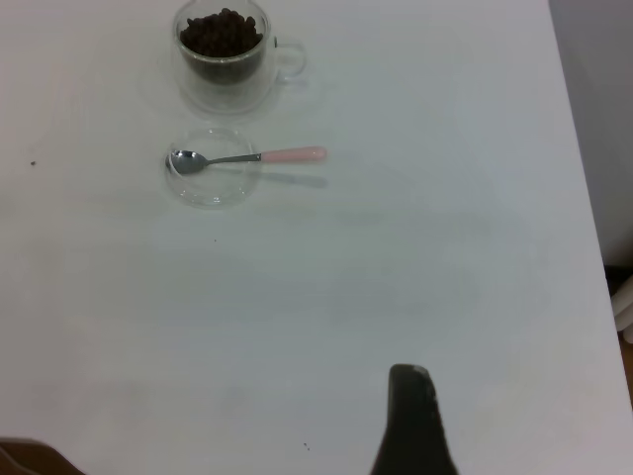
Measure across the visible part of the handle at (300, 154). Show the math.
Physical size ≈ 6.0 cm
Edges: (261, 157), (326, 153)
Size in the image = √((326 - 261)² + (157 - 153)²) = 65 px
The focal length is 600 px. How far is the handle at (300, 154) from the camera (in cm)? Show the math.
Depth = focal length · physical size / size in the image = 600 · 6.0 / 65 = 55.4 cm
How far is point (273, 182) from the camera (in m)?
0.542
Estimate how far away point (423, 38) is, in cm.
63.5
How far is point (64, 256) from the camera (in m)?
0.498
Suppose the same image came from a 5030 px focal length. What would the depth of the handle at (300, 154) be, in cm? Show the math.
Depth = focal length · physical size / size in the image = 5030 · 6.0 / 65 = 464.3 cm
